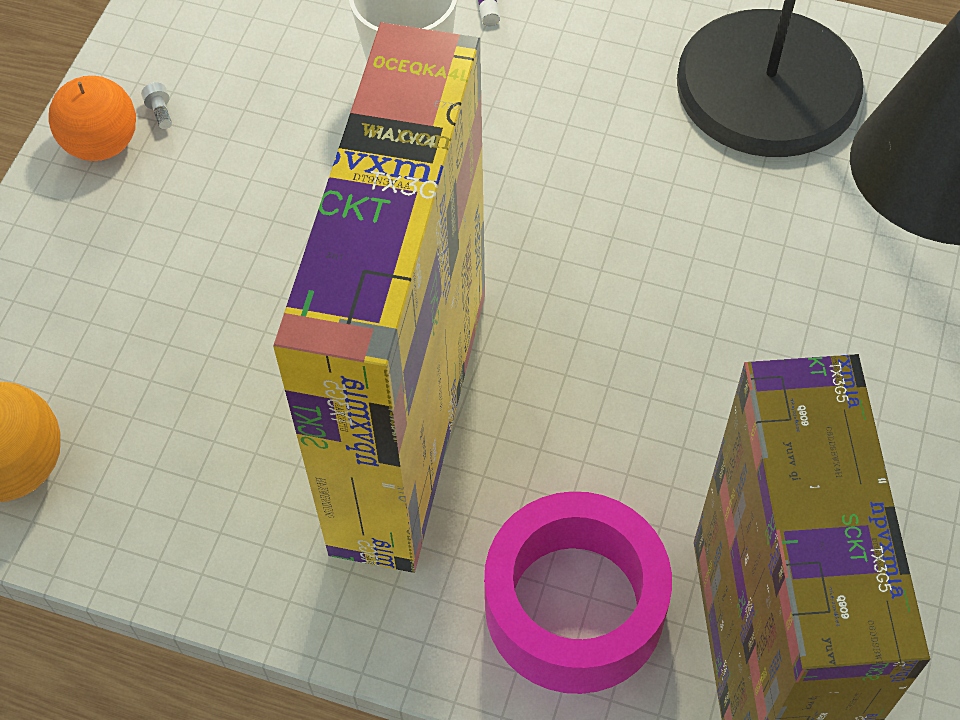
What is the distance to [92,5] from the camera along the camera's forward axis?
2174mm

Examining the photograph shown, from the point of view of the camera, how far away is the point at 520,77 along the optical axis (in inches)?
43.87

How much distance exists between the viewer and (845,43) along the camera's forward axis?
110.8 centimetres

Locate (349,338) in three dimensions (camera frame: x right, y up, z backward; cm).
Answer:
(-6.2, 1.0, -69.9)

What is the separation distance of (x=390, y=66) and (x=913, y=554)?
44.1 cm

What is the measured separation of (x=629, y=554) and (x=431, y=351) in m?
0.18

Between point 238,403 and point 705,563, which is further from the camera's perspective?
point 238,403

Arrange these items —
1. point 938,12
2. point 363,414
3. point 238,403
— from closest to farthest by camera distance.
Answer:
point 363,414 < point 238,403 < point 938,12

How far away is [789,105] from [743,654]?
0.46 metres

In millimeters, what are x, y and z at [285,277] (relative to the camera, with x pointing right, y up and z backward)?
(-135, 57, -1026)

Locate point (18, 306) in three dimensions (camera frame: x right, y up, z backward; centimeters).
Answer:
(-31.8, 3.7, -101.7)

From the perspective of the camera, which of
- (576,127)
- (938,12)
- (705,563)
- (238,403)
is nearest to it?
(705,563)

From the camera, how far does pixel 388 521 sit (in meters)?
0.85

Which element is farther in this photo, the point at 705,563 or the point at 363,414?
the point at 705,563

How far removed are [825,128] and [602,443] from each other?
29.7cm

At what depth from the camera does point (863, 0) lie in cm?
215.9

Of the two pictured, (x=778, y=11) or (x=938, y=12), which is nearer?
(x=778, y=11)

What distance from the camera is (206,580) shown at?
3.000ft

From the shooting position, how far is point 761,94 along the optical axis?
1.08 meters

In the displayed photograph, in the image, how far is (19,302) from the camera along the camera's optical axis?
1.02 metres

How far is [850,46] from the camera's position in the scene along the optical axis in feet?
3.69

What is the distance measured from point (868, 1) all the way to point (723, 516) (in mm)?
1538

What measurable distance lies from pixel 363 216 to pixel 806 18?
52.3 centimetres
